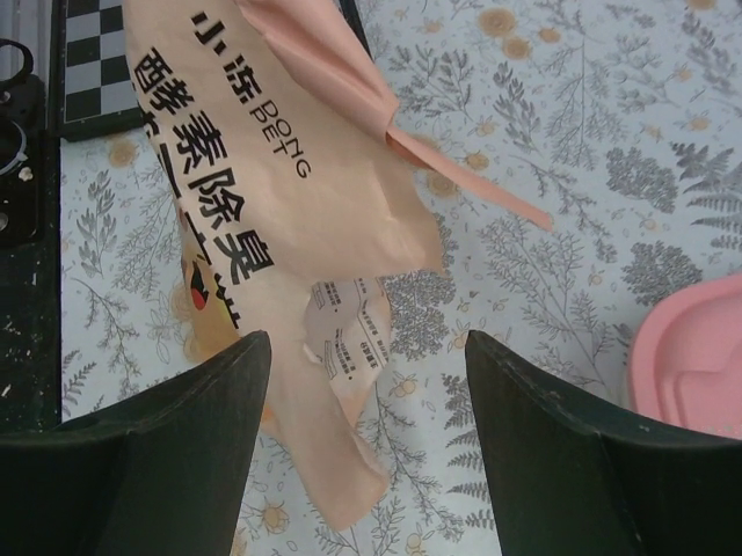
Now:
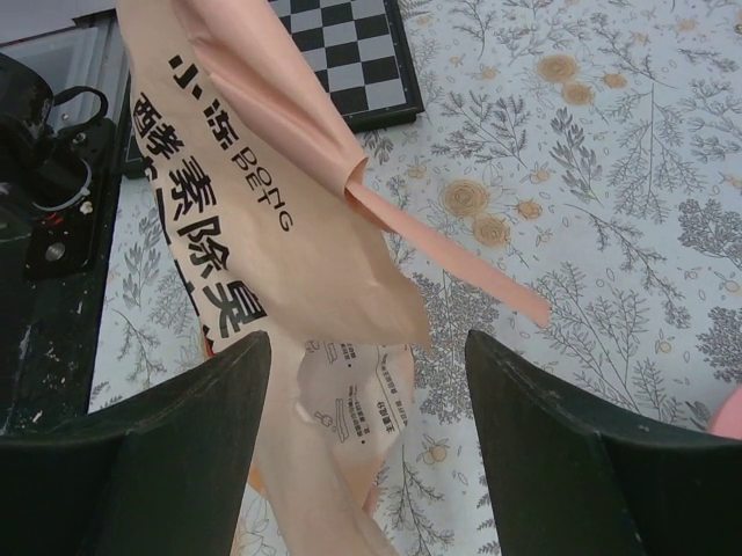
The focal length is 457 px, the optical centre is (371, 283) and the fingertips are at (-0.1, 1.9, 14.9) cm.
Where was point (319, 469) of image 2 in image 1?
[322, 400]
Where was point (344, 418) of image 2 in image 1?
[332, 358]
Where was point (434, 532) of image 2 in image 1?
[408, 453]
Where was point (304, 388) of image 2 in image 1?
[308, 331]
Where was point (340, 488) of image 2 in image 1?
[339, 414]
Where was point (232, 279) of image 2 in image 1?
[242, 230]
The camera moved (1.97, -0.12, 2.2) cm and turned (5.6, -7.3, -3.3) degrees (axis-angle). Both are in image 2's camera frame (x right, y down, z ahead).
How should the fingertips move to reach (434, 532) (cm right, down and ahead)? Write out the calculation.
In image 1: (408, 453)
Lens distortion: small
Without the rotation = (408, 453) rotated by (-5.6, 7.3, 3.3) degrees = (459, 513)
Shift in x = 459 - 434 = 25 px
Pixels from centre = 459 - 371 = 88 px
Depth = (focal length * move right - pixels from centre * move ahead) / shift = (457 * 1.97 - 88 * 2.2) / 25 = (900.29 - 193.6) / 25 = 706.69 / 25 = 28.3 cm
Right of the camera ≈ 3.9 cm
Down from the camera ≈ 15.7 cm
Offset = (right, down, depth) - fingertips = (3.9, 15.7, 28.3) - (-0.1, 1.9, 14.9) = (4.0, 13.8, 13.4) cm
If I closed now, would that point be between the fingertips? no
